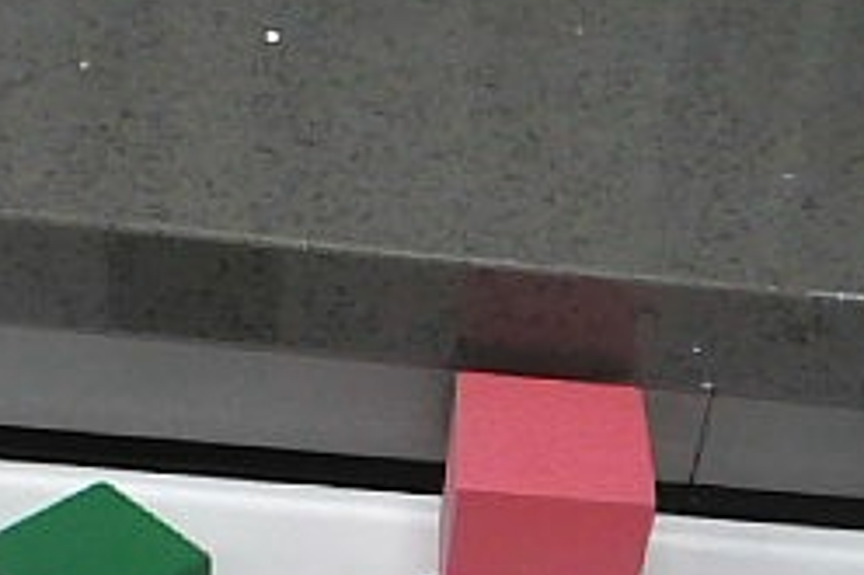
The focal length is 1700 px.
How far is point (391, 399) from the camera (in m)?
0.562
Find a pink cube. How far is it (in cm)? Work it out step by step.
Pixel: (548, 472)
Edge pixels: (443, 503), (648, 520)
Span in pixels = √((648 − 443)² + (520 − 503)²) = 206 px
Real span ≈ 6.0 cm
Depth = focal length × real span ÷ span in pixels = 1700 × 6.0 ÷ 206 = 49.5 cm
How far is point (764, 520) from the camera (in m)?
0.593
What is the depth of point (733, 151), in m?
0.605
